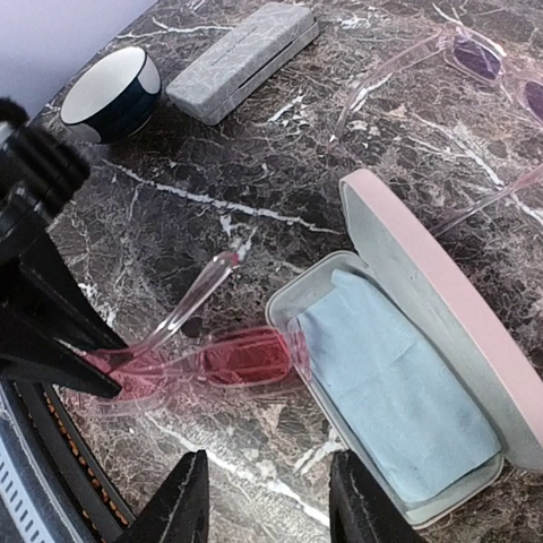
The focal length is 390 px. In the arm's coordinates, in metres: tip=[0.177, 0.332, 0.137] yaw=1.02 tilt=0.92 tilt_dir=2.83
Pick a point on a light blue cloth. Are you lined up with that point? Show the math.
Light blue cloth: pixel (425, 434)
Where the gripper would land if lowered straight down: (337, 452)
Gap right in the image ≈ 0.050 m
Gap up in the image ≈ 0.006 m
Image right, in the arm's axes = (cos(yaw), sin(yaw)) = (cos(1.02), sin(1.02)) = (0.523, 0.852)
Image up, in the arm's axes = (-sin(yaw), cos(yaw)) = (-0.852, 0.523)
Move = gap right × image right + gap up × image up = 0.050 × (0.523, 0.852) + 0.006 × (-0.852, 0.523) = (0.021, 0.046) m
Goal = tip + move = (0.177, 0.332) + (0.021, 0.046) = (0.198, 0.378) m
Distance to move = √(0.021² + 0.046²) = 0.051 m
Lined up (within 0.02 m)? 0.051 ≥ 0.02, so no
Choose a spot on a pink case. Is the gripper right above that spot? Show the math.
Pink case: pixel (399, 253)
Where the gripper would land if lowered straight down: (337, 452)
Gap right in the image ≈ 0.043 m
Gap up in the image ≈ 0.083 m
Image right, in the arm's axes = (cos(yaw), sin(yaw)) = (cos(1.02), sin(1.02)) = (0.523, 0.852)
Image up, in the arm's axes = (-sin(yaw), cos(yaw)) = (-0.852, 0.523)
Move = gap right × image right + gap up × image up = 0.043 × (0.523, 0.852) + 0.083 × (-0.852, 0.523) = (-0.048, 0.080) m
Goal = tip + move = (0.177, 0.332) + (-0.048, 0.080) = (0.129, 0.412) m
Distance to move = √((-0.048)² + 0.080²) = 0.093 m
Lined up (within 0.02 m)? 0.093 ≥ 0.02, so no
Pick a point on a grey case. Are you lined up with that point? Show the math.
Grey case: pixel (212, 87)
Where the gripper would land if lowered straight down: (337, 452)
Gap right in the image ≈ -0.080 m
Gap up in the image ≈ 0.289 m
Image right, in the arm's axes = (cos(yaw), sin(yaw)) = (cos(1.02), sin(1.02)) = (0.523, 0.852)
Image up, in the arm's axes = (-sin(yaw), cos(yaw)) = (-0.852, 0.523)
Move = gap right × image right + gap up × image up = -0.080 × (0.523, 0.852) + 0.289 × (-0.852, 0.523) = (-0.288, 0.083) m
Goal = tip + move = (0.177, 0.332) + (-0.288, 0.083) = (-0.111, 0.415) m
Distance to move = √((-0.288)² + 0.083²) = 0.300 m
Lined up (within 0.02 m)? 0.300 ≥ 0.02, so no
